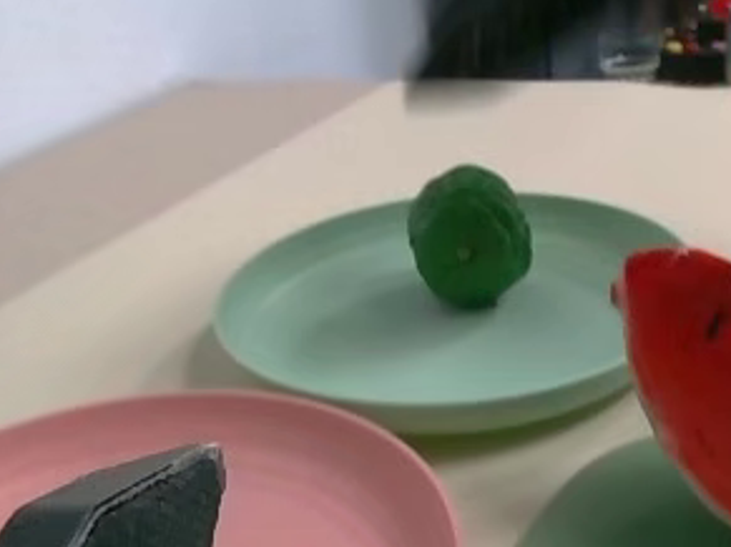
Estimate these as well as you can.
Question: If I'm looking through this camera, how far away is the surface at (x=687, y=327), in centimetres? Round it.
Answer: Around 27 centimetres

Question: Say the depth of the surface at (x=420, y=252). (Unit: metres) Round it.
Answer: Around 0.44 metres

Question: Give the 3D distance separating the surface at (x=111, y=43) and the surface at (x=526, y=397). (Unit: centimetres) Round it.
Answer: Around 65 centimetres

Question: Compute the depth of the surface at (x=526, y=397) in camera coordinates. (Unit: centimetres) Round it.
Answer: Around 33 centimetres

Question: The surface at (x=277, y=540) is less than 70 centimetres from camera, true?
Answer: Yes

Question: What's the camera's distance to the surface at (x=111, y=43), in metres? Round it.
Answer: Around 0.88 metres

